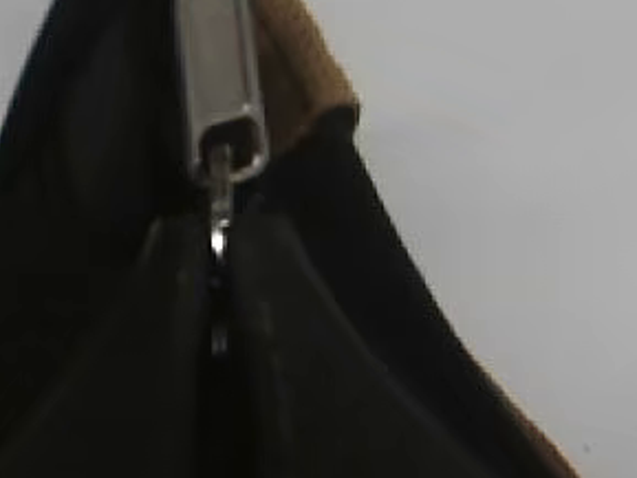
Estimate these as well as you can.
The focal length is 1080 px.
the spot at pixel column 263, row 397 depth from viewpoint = 86 mm
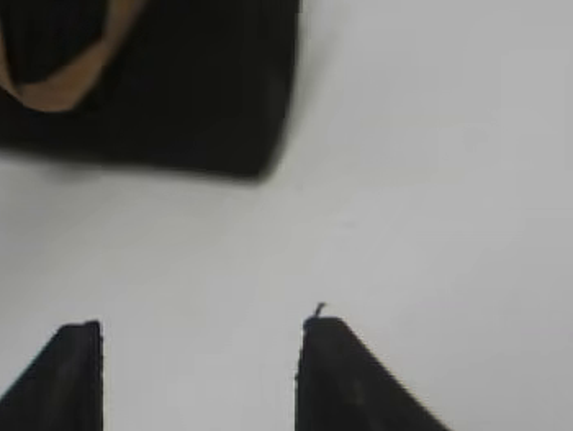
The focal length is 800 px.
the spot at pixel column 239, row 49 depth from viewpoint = 394 mm
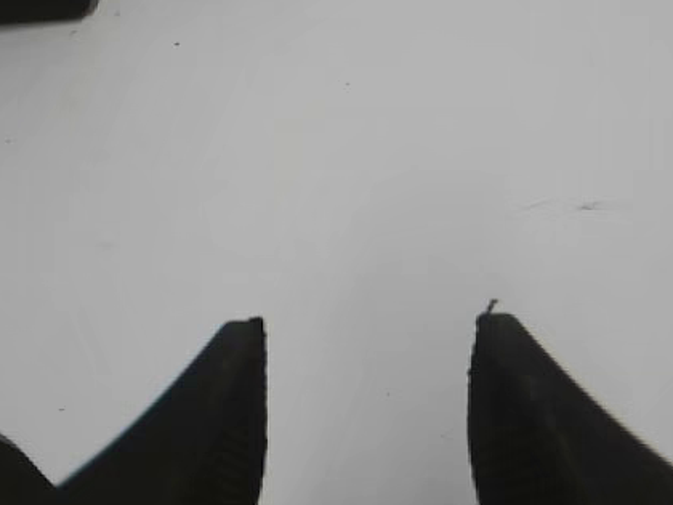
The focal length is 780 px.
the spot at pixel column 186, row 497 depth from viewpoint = 75 mm
